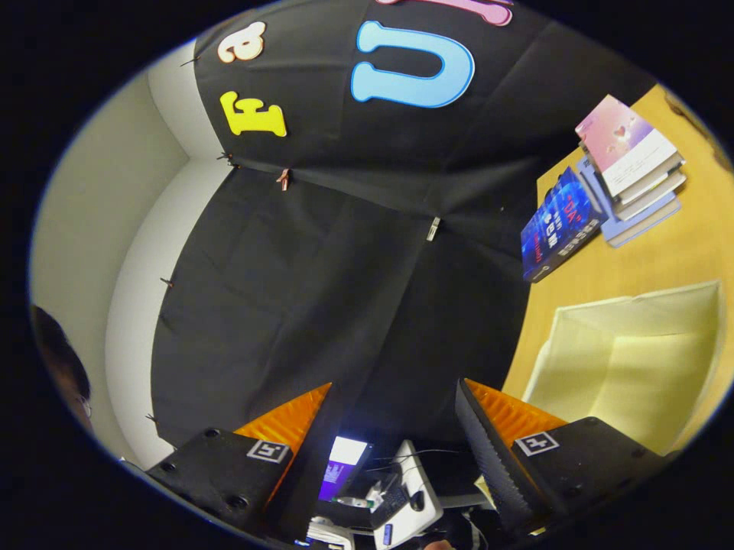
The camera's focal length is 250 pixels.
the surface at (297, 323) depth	90.4 cm
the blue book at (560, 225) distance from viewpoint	38.1 cm
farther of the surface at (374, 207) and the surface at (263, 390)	the surface at (374, 207)
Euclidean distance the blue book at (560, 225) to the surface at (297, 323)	89.0 cm
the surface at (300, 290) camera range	94.8 cm
